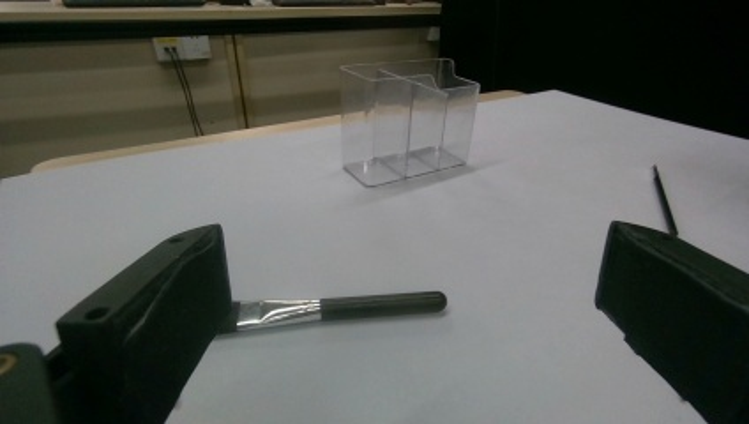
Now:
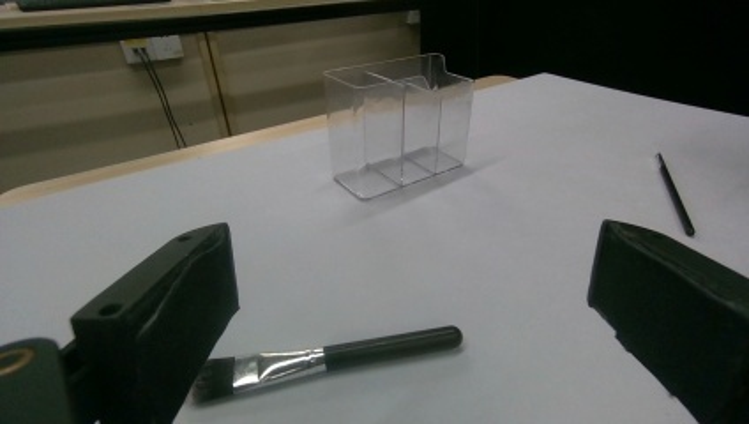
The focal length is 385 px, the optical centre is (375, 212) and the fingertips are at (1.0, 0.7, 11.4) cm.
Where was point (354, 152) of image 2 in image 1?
[363, 142]
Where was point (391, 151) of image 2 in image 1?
[397, 146]
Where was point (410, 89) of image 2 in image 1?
[420, 88]
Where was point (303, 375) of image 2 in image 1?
[300, 321]
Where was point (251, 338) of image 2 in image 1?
[255, 288]
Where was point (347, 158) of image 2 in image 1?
[356, 149]
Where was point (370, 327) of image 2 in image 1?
[364, 287]
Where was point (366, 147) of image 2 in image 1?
[375, 140]
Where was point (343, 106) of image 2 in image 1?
[356, 101]
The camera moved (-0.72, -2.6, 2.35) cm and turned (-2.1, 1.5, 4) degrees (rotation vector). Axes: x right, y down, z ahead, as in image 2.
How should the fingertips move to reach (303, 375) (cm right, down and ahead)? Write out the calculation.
Same point in image 1: (300, 321)
Lens distortion: small
Corrected for the turn = (300, 321) rotated by (2.1, -1.5, -4) degrees = (298, 312)
Shift in y = 312 - 375 = -63 px
Pixels from centre = 312 - 212 = 100 px
Depth = (focal length * move down - pixels from centre * move ahead) / shift = (385 * (-2.6) - 100 * 2.35) / (-63) = (-1001 - 235) / (-63) = -1236 / (-63) = 19.6 cm
Right of the camera = (x - centre x) * depth / focal length = (303 - 375) * 19.6 / 385 = -3.7 cm
Down from the camera = (y - centre y) * depth / focal length = (375 - 212) * 19.6 / 385 = 8.3 cm
From the fingertips = (right, down, depth) - fingertips = (-3.7, 8.3, 19.6) - (1.0, 0.7, 11.4) = (-4.7, 7.6, 8.2) cm
If I closed now, would that point be between the fingertips? no
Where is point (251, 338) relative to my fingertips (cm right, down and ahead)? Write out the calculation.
Same point in image 1: (255, 288)
Lens distortion: small
Corrected for the turn = (255, 288) rotated by (2.1, -1.5, -4) degrees = (250, 283)
Shift in y = 283 - 338 = -55 px
Pixels from centre = 283 - 212 = 71 px
Depth = (focal length * move down - pixels from centre * move ahead) / shift = (385 * (-2.6) - 71 * 2.35) / (-55) = (-1001 - 166.85) / (-55) = -1167.85 / (-55) = 21.2 cm
Right of the camera = (x - centre x) * depth / focal length = (251 - 375) * 21.2 / 385 = -6.8 cm
Down from the camera = (y - centre y) * depth / focal length = (338 - 212) * 21.2 / 385 = 6.9 cm
From the fingertips = (right, down, depth) - fingertips = (-6.8, 6.9, 21.2) - (1.0, 0.7, 11.4) = (-7.8, 6.2, 9.8) cm
If I closed now, would that point be between the fingertips? no
